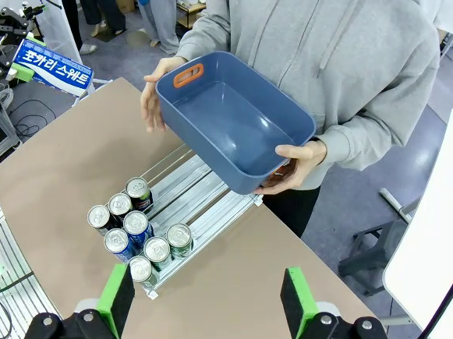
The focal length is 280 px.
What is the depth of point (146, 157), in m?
0.792
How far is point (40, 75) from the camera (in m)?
0.331
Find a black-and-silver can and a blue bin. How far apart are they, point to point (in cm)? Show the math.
Black-and-silver can: at (157, 249), depth ~ 54.4 cm
Blue bin: at (227, 112), depth ~ 59.3 cm
Offset in the image plane ~ 32.2 cm
Depth offset = 59.3 - 54.4 = 4.9 cm
Total distance = sqrt(offset in the image plane**2 + depth offset**2) = sqrt(32.2**2 + 4.9**2) = 32.6 cm
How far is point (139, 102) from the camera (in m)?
0.879
